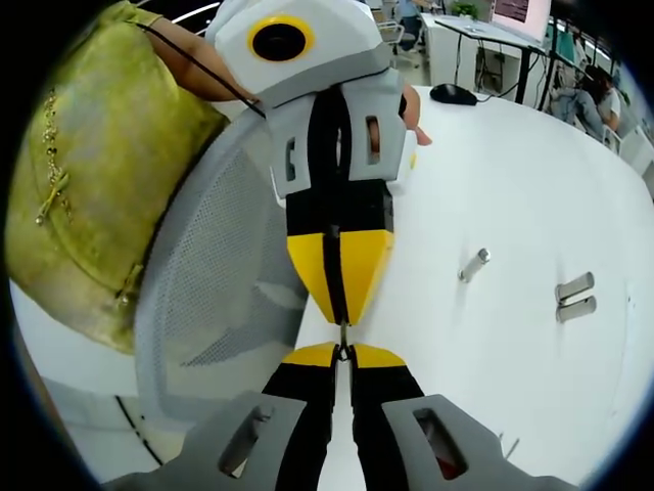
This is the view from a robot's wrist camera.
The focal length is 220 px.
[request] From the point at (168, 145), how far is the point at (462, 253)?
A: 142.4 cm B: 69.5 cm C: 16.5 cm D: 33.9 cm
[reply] D
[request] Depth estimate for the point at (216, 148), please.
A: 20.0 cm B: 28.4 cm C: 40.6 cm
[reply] A
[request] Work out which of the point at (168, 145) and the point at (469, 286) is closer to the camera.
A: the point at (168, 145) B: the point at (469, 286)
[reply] A
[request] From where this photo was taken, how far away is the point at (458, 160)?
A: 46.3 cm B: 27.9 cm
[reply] B
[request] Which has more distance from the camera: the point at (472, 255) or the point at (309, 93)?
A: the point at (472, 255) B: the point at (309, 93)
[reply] A
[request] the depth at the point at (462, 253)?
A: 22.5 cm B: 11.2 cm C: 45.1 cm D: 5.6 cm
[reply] A
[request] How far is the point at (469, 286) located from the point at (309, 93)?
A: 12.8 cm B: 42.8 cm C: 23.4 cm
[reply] C
